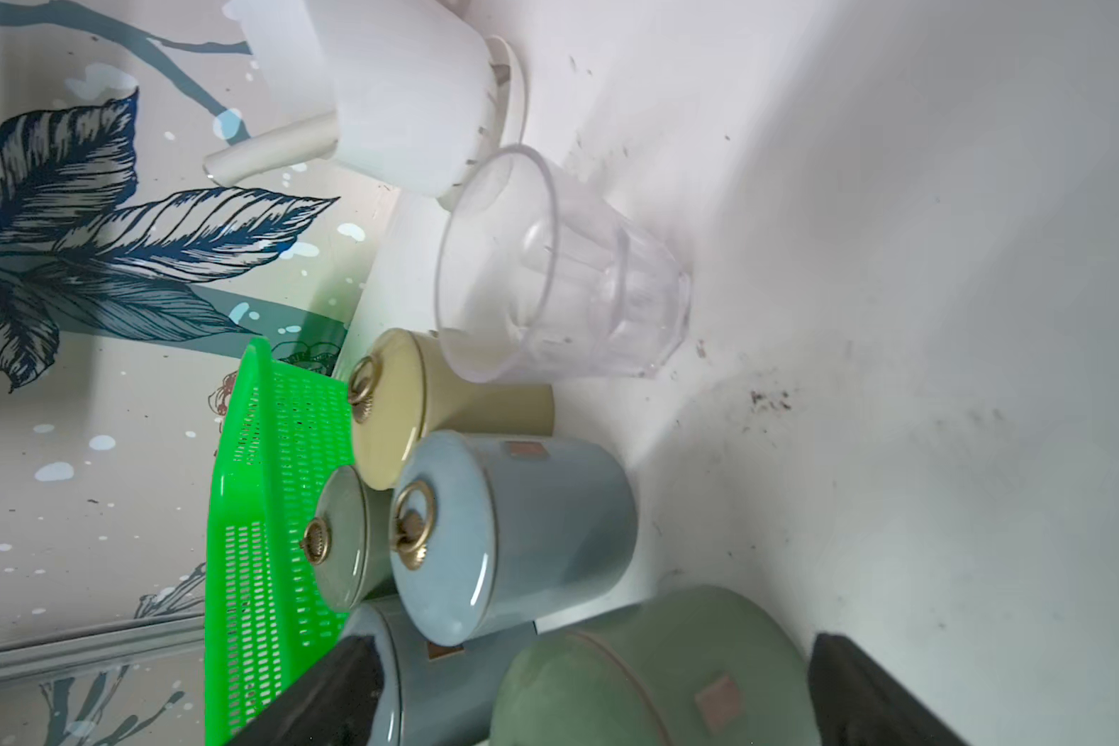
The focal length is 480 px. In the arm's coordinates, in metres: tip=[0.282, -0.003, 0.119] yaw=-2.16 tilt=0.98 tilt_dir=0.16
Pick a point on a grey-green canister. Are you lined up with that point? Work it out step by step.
Grey-green canister: pixel (652, 712)
Where the gripper would land if it went straight down: (816, 583)
Gap right in the image ≈ -0.011 m
Gap up in the image ≈ -0.021 m
Image right, in the arm's axes = (cos(yaw), sin(yaw)) = (cos(-2.16), sin(-2.16)) = (-0.556, -0.831)
Image up, in the arm's axes = (-sin(yaw), cos(yaw)) = (0.831, -0.556)
Move = gap right × image right + gap up × image up = -0.011 × (-0.556, -0.831) + (-0.021) × (0.831, -0.556) = (-0.011, 0.021) m
Target = tip + move = (0.282, -0.003) + (-0.011, 0.021) = (0.271, 0.018) m
Length of the move = √((-0.011)² + 0.021²) = 0.024 m
Lined up (within 0.02 m)? 0.024 ≥ 0.02, so no
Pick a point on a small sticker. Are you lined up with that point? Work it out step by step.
Small sticker: pixel (717, 700)
Where the gripper would land if it went straight down: (816, 583)
Gap right in the image ≈ -0.007 m
Gap up in the image ≈ -0.022 m
Image right, in the arm's axes = (cos(yaw), sin(yaw)) = (cos(-2.16), sin(-2.16)) = (-0.556, -0.831)
Image up, in the arm's axes = (-sin(yaw), cos(yaw)) = (0.831, -0.556)
Move = gap right × image right + gap up × image up = -0.007 × (-0.556, -0.831) + (-0.022) × (0.831, -0.556) = (-0.014, 0.018) m
Target = tip + move = (0.282, -0.003) + (-0.014, 0.018) = (0.268, 0.015) m
Length of the move = √((-0.014)² + 0.018²) = 0.023 m
Lined up (within 0.02 m)? 0.023 ≥ 0.02, so no
